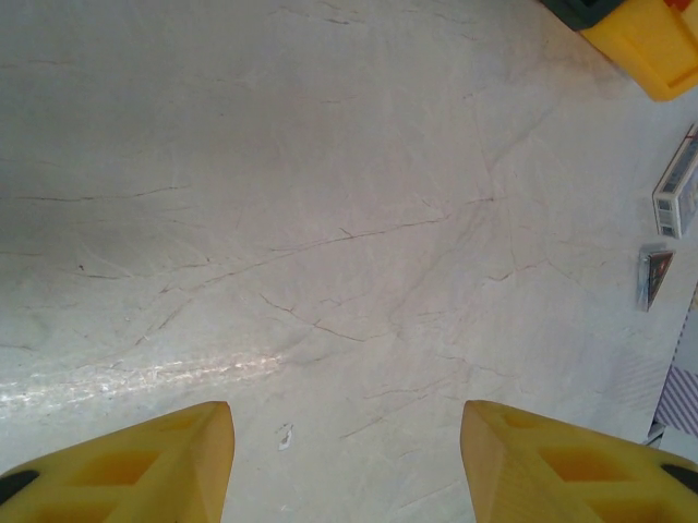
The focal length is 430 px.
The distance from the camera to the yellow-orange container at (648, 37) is 211mm.
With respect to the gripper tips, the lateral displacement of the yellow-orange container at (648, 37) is 152mm to the right.
